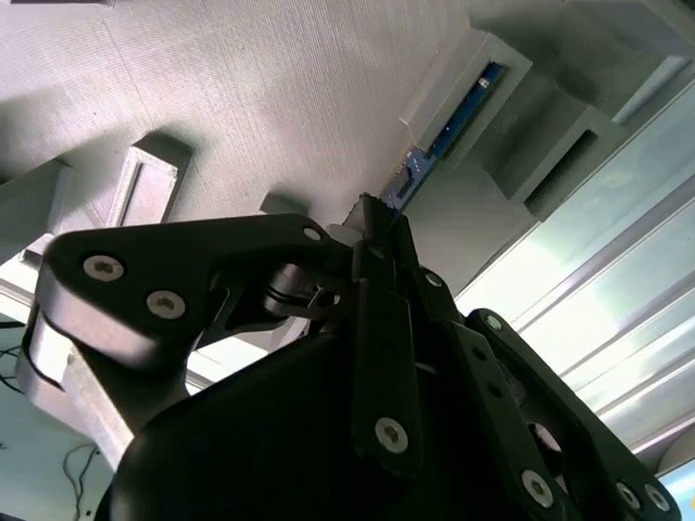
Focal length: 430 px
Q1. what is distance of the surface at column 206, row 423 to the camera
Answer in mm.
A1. 61 millimetres

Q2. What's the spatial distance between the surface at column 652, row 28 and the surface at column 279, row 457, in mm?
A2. 129 millimetres

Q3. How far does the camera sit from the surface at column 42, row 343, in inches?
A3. 2.9 inches

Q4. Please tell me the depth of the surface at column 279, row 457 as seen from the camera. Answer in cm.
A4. 6.2 centimetres

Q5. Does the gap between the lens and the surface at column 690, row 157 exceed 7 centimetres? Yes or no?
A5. yes

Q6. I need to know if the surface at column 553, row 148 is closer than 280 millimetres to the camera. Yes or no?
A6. yes

